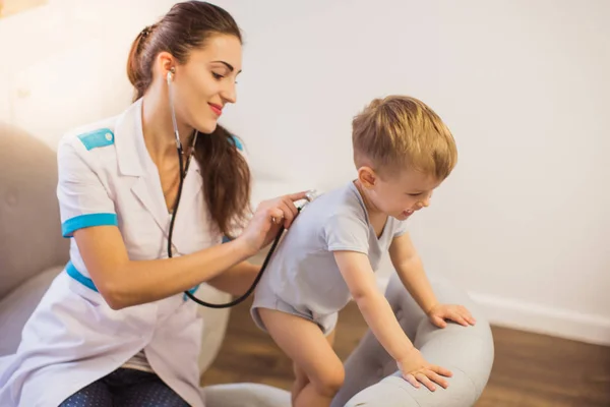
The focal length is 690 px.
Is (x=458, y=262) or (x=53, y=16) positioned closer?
(x=53, y=16)

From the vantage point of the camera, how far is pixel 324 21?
233cm

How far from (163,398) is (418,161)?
73 cm

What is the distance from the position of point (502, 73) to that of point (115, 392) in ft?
5.17

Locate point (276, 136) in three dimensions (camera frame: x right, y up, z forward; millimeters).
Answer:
(-106, 243, 2502)

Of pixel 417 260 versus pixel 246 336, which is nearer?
pixel 417 260

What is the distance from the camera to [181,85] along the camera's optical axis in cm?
137

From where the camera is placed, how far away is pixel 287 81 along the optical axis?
2.42m

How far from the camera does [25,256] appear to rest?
6.06 ft

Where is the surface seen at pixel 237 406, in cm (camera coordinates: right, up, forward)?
(-17, -50, 170)

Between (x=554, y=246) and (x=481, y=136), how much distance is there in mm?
506

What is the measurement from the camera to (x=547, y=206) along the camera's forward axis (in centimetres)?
244

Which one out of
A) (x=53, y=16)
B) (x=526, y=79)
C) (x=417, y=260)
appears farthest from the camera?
(x=526, y=79)

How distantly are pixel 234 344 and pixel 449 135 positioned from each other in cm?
149

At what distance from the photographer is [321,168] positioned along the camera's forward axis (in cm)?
250

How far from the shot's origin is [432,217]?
2.53 meters

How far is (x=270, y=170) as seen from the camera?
2.56 meters

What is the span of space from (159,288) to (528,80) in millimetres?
1495

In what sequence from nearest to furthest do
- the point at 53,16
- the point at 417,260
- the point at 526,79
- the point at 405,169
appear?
the point at 405,169, the point at 417,260, the point at 53,16, the point at 526,79

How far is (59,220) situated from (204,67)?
0.80 m

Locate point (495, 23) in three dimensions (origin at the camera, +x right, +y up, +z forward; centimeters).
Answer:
(62, 58, 222)

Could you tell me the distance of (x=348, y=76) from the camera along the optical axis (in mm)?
2375

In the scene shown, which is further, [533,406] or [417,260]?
[533,406]
